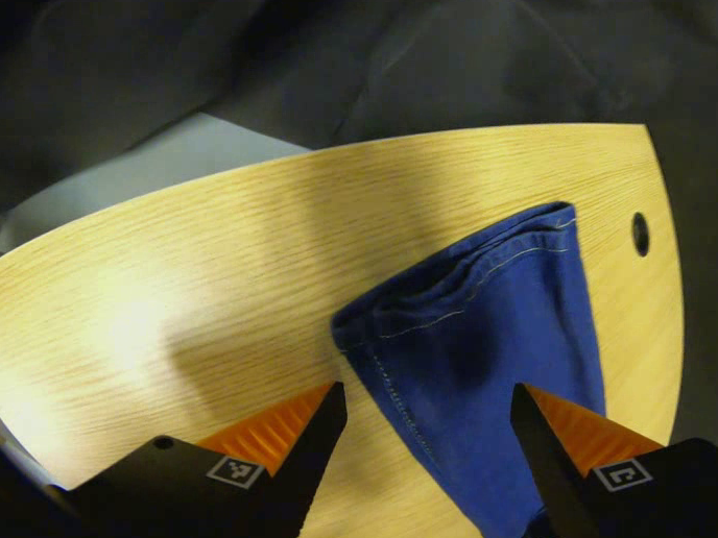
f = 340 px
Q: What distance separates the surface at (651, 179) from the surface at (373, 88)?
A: roughly 591 millimeters
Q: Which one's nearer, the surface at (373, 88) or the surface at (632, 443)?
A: the surface at (632, 443)
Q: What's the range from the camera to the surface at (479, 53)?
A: roughly 444 millimeters
